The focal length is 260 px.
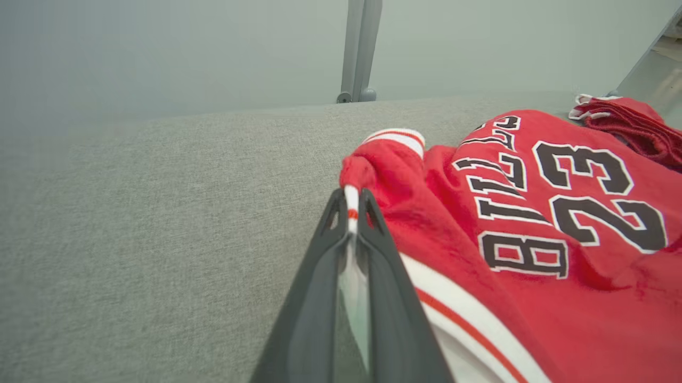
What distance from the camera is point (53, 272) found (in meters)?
0.140

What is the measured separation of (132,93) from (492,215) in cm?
62.6

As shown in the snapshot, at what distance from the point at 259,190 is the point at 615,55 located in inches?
47.56

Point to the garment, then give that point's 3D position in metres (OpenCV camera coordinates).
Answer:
[533,223], at (0.114, 0.024, 0.152)

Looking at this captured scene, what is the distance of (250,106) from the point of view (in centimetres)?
57.9

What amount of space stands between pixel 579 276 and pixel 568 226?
0.032m

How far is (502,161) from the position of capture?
18.2 cm

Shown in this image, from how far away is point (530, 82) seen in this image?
78.1 centimetres

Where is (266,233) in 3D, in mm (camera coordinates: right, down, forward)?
(-49, 33, 172)

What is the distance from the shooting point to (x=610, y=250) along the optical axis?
0.161 m

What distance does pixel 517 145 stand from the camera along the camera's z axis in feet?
0.648

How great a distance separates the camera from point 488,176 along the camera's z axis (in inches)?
6.47

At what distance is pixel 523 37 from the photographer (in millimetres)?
666

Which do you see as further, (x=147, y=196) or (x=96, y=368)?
(x=147, y=196)

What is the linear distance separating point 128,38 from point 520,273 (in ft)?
2.049

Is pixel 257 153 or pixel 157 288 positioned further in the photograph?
pixel 257 153

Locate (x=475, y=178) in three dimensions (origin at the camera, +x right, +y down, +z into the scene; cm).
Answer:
(8.3, -0.3, 16.0)

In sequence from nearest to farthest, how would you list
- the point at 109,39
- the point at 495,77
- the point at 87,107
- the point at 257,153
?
the point at 257,153, the point at 109,39, the point at 87,107, the point at 495,77
